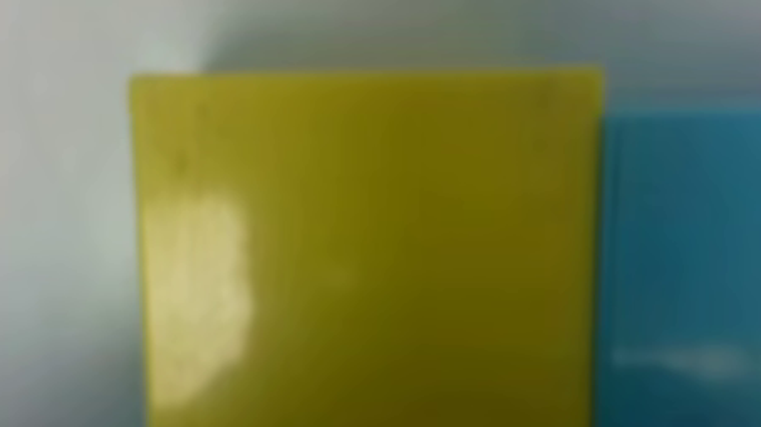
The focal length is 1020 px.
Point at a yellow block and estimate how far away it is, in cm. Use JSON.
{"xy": [369, 243], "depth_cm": 8.9}
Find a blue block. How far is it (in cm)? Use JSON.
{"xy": [729, 401], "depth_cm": 9.0}
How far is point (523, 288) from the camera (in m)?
0.089
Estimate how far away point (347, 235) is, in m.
0.089
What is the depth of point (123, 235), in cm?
12.8
